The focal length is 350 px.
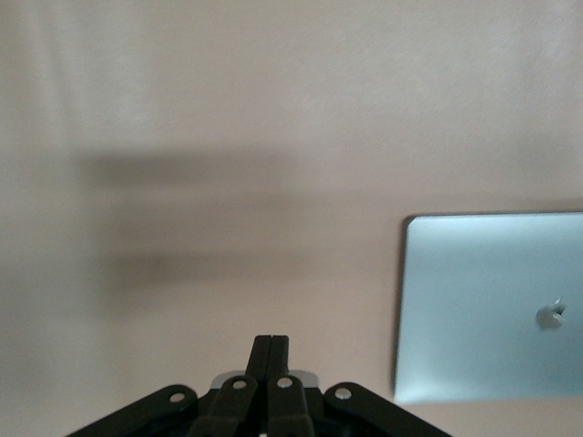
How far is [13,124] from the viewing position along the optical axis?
28.9 cm

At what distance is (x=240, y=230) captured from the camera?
326 millimetres

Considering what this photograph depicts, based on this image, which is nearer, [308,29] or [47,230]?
[308,29]

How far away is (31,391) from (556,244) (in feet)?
1.821

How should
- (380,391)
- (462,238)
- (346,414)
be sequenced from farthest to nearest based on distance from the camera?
(380,391) > (462,238) > (346,414)

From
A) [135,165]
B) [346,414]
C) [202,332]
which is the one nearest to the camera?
[346,414]

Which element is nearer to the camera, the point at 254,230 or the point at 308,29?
the point at 308,29

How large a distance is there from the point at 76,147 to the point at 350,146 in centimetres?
23.3

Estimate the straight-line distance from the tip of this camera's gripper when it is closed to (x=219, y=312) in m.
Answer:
0.200

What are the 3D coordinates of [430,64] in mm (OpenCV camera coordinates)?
(112, -131, 289)

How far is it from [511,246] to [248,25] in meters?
0.310

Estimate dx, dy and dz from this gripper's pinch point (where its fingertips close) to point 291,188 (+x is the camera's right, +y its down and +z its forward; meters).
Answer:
(0.008, -0.093, 0.152)

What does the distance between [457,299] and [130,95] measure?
35.7 cm

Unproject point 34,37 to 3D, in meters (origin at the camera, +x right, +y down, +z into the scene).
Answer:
(-0.200, -0.142, 0.270)

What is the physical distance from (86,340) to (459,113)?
41.6 cm

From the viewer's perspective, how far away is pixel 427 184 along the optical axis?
0.321 meters

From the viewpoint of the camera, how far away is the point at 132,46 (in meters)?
0.275

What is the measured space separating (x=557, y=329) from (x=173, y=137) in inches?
16.84

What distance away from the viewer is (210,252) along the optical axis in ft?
1.087

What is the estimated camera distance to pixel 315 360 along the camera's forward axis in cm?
37.5

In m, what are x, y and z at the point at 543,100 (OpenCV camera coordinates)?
(0.215, -0.105, 0.302)

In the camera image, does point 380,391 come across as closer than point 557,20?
No

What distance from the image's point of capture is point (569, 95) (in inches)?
11.88

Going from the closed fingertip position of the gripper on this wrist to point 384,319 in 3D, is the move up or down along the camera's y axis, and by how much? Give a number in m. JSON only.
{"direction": "down", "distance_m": 0.037}

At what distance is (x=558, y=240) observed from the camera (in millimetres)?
339

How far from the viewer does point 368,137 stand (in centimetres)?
30.6

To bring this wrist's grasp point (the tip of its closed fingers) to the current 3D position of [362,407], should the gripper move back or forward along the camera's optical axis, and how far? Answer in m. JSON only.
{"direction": "back", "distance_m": 0.062}
